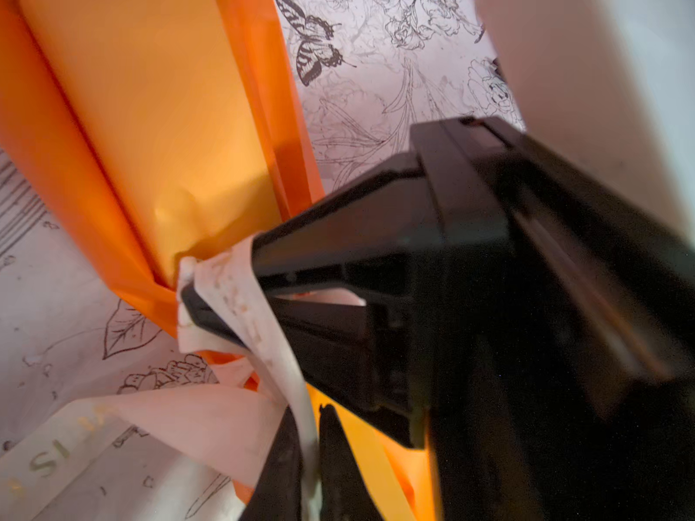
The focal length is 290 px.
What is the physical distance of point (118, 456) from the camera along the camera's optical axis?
0.383 feet

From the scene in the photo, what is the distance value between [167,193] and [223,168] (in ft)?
0.06

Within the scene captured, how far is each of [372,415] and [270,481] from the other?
0.03 metres

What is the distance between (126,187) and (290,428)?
3.32 inches

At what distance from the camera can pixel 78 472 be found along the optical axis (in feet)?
0.36

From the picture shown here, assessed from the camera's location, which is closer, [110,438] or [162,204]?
[162,204]

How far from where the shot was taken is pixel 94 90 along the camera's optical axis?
0.236 ft

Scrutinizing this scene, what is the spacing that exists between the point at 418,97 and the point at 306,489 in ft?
1.05

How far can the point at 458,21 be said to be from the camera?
0.40 meters

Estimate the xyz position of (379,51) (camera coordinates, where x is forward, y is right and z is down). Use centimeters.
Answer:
(29.3, 3.0, -19.4)

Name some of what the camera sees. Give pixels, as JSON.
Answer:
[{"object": "cream ribbon", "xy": [190, 415]}]

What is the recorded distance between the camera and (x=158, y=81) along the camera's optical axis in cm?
7.4

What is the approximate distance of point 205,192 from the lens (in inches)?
3.43

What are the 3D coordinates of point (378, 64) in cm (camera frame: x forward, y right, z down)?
(28.6, 2.8, -17.8)

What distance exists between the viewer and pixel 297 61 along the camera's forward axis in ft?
0.76

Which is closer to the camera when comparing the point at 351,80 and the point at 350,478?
the point at 350,478

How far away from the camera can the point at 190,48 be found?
7.3 cm

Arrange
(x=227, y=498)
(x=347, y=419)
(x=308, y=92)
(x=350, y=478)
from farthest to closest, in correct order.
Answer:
1. (x=308, y=92)
2. (x=227, y=498)
3. (x=347, y=419)
4. (x=350, y=478)
